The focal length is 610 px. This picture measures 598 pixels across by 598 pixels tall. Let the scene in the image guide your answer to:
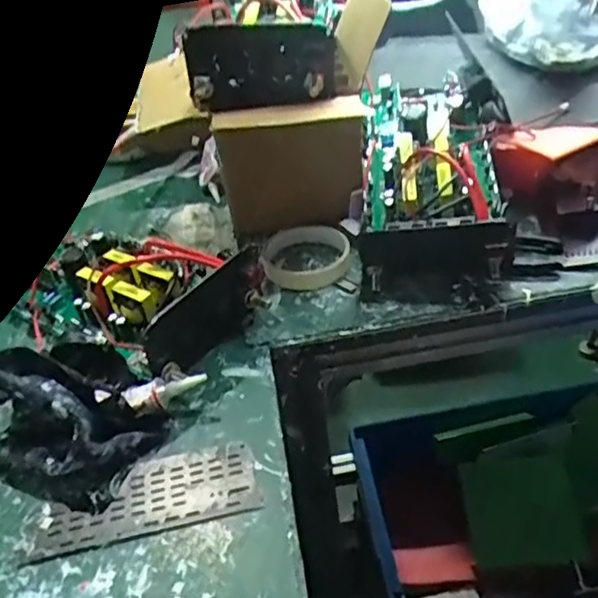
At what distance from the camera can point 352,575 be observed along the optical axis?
1.082 metres

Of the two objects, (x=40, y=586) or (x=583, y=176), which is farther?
(x=583, y=176)

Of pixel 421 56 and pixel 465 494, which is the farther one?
pixel 465 494

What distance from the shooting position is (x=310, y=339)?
1.697ft

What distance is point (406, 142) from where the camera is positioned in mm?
606

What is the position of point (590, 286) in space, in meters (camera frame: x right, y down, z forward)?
(0.254, -0.011, 0.531)

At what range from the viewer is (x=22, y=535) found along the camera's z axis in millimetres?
397

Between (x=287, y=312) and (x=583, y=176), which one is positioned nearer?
(x=287, y=312)

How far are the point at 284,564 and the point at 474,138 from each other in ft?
1.458

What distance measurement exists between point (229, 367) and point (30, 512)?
17.7cm

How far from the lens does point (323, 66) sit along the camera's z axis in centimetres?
53.7

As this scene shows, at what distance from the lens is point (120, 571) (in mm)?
374

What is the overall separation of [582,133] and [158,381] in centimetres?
45.3

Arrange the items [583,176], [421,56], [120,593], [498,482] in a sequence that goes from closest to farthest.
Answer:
[120,593] → [583,176] → [421,56] → [498,482]

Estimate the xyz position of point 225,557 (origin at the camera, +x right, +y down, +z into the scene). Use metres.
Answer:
(-0.045, 0.159, 0.375)

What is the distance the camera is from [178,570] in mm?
372

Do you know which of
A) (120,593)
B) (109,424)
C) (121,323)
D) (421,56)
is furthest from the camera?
(421,56)

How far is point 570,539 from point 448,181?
26.20 inches

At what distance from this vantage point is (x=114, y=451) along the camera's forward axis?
16.49 inches

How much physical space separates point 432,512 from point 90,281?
0.717 metres

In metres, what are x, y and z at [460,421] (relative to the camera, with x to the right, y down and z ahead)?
(0.273, 0.207, 1.034)

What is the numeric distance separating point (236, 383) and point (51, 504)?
15.7 centimetres

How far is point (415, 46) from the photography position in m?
0.729
